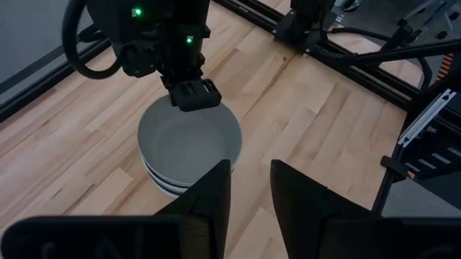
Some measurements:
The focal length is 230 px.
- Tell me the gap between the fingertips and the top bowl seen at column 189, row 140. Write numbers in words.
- Thirty-one centimetres.
